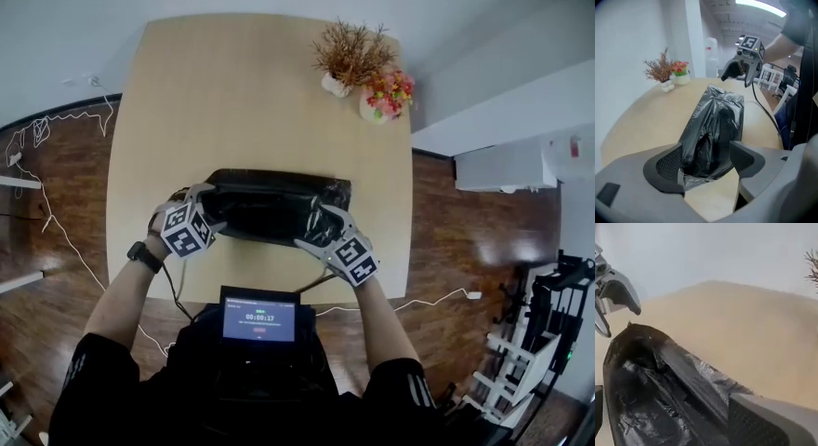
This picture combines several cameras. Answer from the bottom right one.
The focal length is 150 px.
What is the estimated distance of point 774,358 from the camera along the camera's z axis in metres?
0.330

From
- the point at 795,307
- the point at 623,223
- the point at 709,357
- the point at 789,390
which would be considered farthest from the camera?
the point at 623,223

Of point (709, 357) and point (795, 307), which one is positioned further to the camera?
point (795, 307)

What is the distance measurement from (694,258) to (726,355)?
89.2 centimetres

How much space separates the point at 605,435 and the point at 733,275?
0.925 metres

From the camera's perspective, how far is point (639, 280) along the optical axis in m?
1.751

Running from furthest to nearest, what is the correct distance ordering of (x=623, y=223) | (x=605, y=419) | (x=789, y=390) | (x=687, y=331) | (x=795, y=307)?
1. (x=623, y=223)
2. (x=795, y=307)
3. (x=687, y=331)
4. (x=789, y=390)
5. (x=605, y=419)

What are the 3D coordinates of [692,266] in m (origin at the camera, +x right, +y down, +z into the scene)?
(-0.095, -0.522, 1.049)

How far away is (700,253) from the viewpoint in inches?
36.76

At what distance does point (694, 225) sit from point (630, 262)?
136.5 centimetres

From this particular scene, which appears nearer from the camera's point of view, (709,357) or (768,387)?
(768,387)

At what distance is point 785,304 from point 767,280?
232mm

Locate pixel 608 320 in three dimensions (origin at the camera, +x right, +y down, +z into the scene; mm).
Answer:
(-392, -48, 493)

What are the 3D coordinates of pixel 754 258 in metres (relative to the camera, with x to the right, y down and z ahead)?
(0.275, -0.397, 0.728)

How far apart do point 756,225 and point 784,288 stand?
0.343 metres

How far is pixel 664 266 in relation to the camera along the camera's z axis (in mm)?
1254

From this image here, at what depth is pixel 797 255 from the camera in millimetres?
591

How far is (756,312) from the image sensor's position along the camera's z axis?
1.748ft

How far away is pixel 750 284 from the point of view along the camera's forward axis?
822mm

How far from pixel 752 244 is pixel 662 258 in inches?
35.30

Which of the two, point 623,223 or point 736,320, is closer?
point 736,320

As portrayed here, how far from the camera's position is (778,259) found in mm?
656

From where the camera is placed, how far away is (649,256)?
133.9 cm
